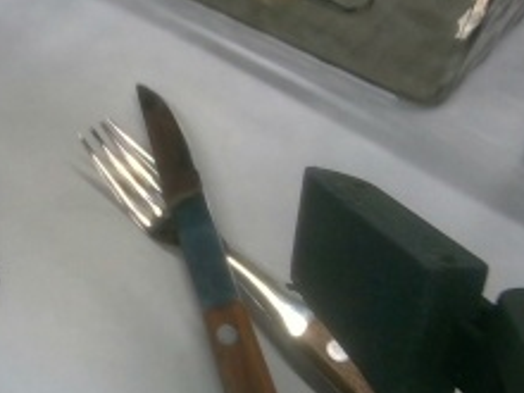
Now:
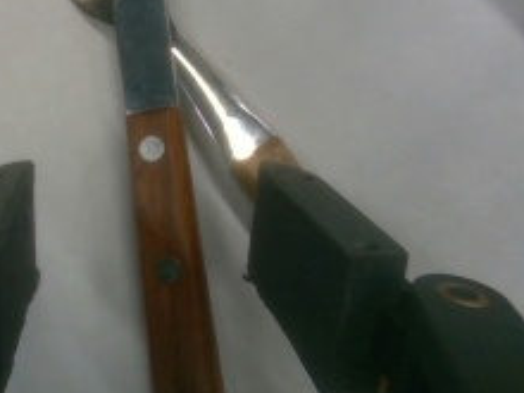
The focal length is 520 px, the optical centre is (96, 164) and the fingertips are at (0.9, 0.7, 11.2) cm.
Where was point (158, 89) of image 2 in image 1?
[223, 289]
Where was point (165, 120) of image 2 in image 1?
[233, 311]
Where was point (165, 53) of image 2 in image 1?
[223, 262]
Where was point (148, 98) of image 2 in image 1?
[217, 297]
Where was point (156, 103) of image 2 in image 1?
[223, 300]
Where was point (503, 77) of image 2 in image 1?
[492, 244]
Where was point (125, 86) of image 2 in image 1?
[197, 290]
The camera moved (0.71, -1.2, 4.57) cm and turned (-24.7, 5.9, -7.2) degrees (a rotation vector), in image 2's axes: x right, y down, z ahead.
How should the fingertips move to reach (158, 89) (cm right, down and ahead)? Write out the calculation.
Match in image 1: (223, 289)
Lens distortion: small
With the camera's turn undone = (223, 289) rotated by (24.7, -5.9, 7.2) degrees = (163, 73)
Disparity in y = 73 - 89 = -16 px
Pixels from centre = 73 - 164 = -91 px
Depth = (focal length · move down - pixels from centre · move ahead) / disparity = (520 · (-1.2) - (-91) · 4.57) / (-16) = (-624 - (-415.87)) / (-16) = -208.13 / (-16) = 13.0 cm
Right of the camera = (x - centre x) · depth / focal length = (158 - 96) · 13.0 / 520 = 1.6 cm
Down from the camera = (y - centre y) · depth / focal length = (89 - 164) · 13.0 / 520 = -1.9 cm
Offset = (right, down, depth) - fingertips = (1.6, -1.9, 13.0) - (0.9, 0.7, 11.2) = (0.7, -2.6, 1.8) cm
Would the fingertips close on that exact spot? no
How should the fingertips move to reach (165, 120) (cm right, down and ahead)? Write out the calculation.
Match in image 1: (233, 311)
Lens distortion: small
With the camera's turn undone = (233, 311) rotated by (24.7, -5.9, 7.2) degrees = (169, 94)
Disparity in y = 94 - 120 = -26 px
Pixels from centre = 94 - 164 = -70 px
Depth = (focal length · move down - pixels from centre · move ahead) / disparity = (520 · (-1.2) - (-70) · 4.57) / (-26) = (-624 - (-319.9)) / (-26) = -304.1 / (-26) = 11.7 cm
Right of the camera = (x - centre x) · depth / focal length = (165 - 96) · 11.7 / 520 = 1.6 cm
Down from the camera = (y - centre y) · depth / focal length = (120 - 164) · 11.7 / 520 = -1.0 cm
Offset = (right, down, depth) - fingertips = (1.6, -1.0, 11.7) - (0.9, 0.7, 11.2) = (0.7, -1.7, 0.5) cm
Would the fingertips close on that exact spot? maybe
